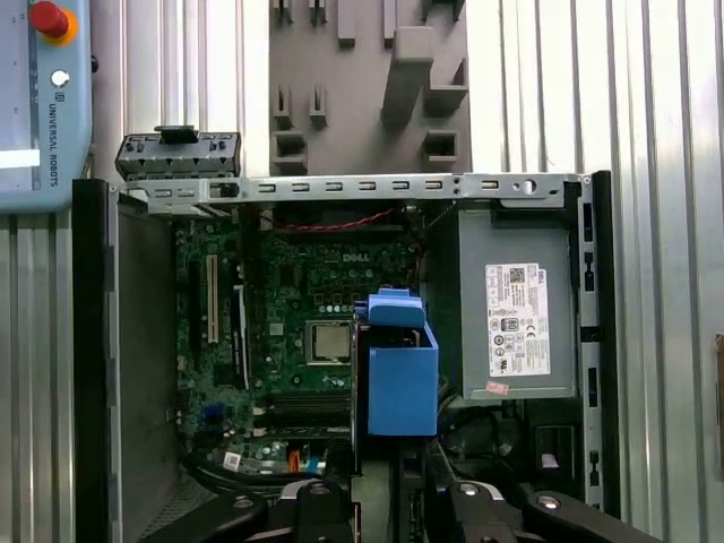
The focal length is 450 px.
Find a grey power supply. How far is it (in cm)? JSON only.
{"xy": [516, 304], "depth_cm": 31.0}
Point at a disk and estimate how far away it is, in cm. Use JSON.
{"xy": [401, 378], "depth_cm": 12.8}
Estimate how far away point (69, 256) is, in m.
0.462
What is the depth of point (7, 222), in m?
0.459
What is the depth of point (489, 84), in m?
0.476
